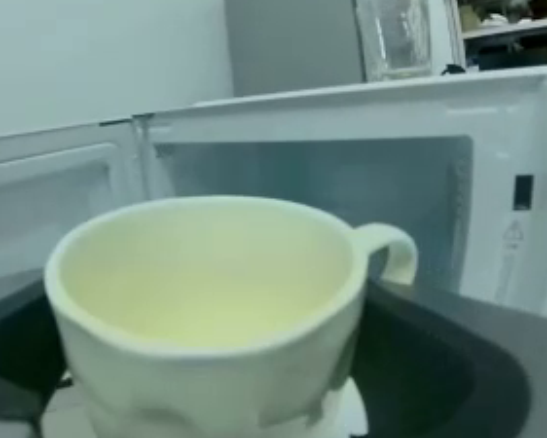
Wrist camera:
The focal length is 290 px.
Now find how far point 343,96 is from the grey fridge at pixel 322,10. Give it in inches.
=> 26.8 in
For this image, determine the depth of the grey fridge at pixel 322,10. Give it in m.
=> 0.666 m
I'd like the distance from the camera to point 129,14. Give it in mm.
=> 728 mm
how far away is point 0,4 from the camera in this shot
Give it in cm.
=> 46.7 cm
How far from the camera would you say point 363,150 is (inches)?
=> 16.8 in
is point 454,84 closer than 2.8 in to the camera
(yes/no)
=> no
